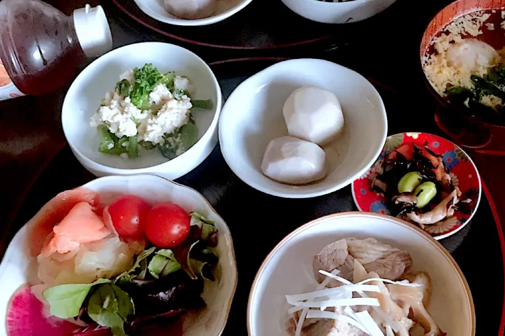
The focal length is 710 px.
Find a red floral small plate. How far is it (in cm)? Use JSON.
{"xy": [451, 167], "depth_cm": 48.5}
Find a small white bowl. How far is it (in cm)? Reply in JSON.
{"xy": [302, 278], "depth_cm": 45.9}
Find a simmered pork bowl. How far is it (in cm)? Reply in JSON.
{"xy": [361, 321], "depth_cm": 41.8}
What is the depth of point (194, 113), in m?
0.519
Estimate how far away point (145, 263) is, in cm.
43.5
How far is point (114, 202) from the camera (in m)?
0.462
